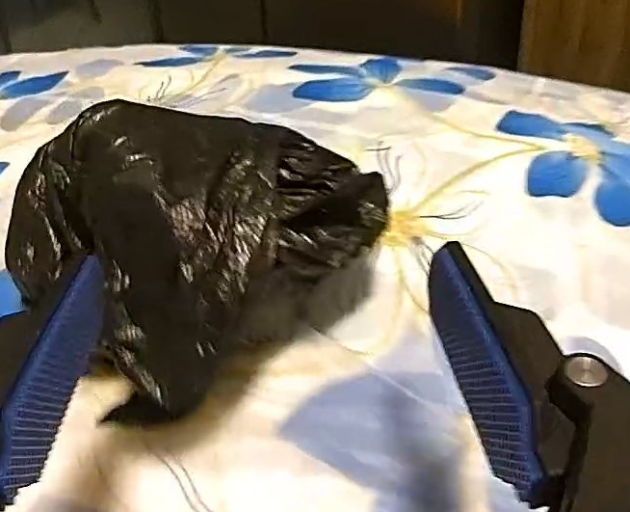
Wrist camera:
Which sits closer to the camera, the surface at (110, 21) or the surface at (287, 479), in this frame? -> the surface at (287, 479)
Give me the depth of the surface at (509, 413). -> 0.085 metres
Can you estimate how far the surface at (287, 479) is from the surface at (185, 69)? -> 0.259 metres
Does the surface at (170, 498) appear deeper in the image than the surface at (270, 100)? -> no
